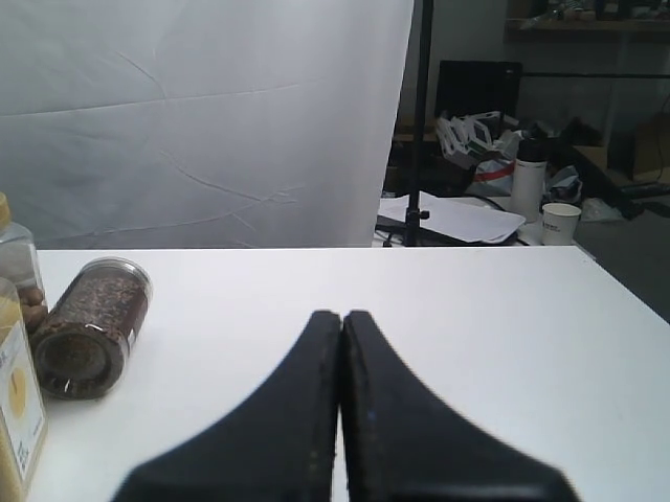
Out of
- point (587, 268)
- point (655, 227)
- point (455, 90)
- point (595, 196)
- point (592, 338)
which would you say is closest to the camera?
point (592, 338)

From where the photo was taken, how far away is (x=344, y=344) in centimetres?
9.9

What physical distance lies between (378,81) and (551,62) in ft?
10.12

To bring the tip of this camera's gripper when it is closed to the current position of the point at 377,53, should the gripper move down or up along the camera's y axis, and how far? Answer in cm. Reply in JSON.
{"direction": "up", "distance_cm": 36.3}

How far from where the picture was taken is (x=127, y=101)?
968 millimetres

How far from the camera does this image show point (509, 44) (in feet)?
11.69

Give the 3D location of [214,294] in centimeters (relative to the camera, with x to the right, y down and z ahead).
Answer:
(-13.9, 7.4, 59.9)

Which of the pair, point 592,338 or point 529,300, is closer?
point 592,338

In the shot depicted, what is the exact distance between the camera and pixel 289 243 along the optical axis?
1.11 m

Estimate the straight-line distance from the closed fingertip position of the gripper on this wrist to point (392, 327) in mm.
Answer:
434

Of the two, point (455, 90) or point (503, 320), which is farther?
point (455, 90)

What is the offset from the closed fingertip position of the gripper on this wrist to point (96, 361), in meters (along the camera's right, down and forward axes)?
(-0.196, 0.074, 0.308)

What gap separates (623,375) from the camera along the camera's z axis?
48.0 cm

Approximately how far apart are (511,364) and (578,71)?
3.65 m

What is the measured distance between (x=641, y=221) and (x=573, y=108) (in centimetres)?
103.0

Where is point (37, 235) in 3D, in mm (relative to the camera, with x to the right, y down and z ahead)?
(-597, 10, 1048)

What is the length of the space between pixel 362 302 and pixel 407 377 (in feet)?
1.67

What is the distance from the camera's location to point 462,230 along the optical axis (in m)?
1.13

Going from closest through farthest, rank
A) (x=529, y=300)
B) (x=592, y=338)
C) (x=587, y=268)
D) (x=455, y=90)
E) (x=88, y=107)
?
1. (x=592, y=338)
2. (x=529, y=300)
3. (x=587, y=268)
4. (x=88, y=107)
5. (x=455, y=90)

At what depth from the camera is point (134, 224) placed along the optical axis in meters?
1.06

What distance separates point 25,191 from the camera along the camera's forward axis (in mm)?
1010

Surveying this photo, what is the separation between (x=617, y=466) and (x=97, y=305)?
1.408 ft

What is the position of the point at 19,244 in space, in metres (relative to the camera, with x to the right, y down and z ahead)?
(-0.259, 0.011, 0.428)

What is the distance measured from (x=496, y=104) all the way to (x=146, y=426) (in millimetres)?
3726

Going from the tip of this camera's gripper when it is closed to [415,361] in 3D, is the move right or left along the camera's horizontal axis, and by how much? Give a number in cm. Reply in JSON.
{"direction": "right", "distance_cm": 7.6}

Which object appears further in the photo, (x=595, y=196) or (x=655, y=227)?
(x=595, y=196)

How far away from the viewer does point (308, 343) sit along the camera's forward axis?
0.320 ft
